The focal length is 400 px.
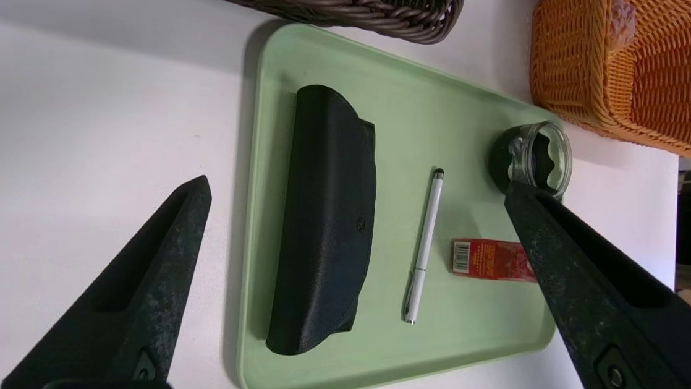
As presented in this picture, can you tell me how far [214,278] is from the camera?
10.02 inches

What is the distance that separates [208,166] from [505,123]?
1.039 feet

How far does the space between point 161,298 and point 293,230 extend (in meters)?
0.178

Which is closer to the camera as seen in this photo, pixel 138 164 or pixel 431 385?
pixel 138 164

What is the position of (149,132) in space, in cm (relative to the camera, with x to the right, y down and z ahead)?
(-11.8, -3.7, 23.5)

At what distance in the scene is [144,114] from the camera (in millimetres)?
233

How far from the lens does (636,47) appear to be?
57.1 cm

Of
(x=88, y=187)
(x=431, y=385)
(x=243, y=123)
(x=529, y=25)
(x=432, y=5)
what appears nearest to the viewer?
(x=88, y=187)

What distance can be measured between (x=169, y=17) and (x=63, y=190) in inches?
4.79

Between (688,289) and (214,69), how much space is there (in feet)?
5.385

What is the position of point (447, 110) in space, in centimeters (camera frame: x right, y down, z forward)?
(9.5, -7.9, 38.1)

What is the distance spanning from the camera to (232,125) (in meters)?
0.264

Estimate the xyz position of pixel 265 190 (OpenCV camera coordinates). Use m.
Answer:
(-0.056, -0.003, 0.274)

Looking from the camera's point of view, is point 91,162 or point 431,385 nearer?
point 91,162

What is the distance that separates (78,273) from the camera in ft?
0.694

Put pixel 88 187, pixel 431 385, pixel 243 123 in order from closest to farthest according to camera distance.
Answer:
pixel 88 187, pixel 243 123, pixel 431 385

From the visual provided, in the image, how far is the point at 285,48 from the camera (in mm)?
285

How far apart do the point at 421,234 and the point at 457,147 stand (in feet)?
0.311

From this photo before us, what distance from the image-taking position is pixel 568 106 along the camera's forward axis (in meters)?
0.430

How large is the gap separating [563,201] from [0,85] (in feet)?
1.786

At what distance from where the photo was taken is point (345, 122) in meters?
0.268

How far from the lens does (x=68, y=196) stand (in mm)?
210

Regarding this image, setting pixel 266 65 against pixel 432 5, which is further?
pixel 266 65
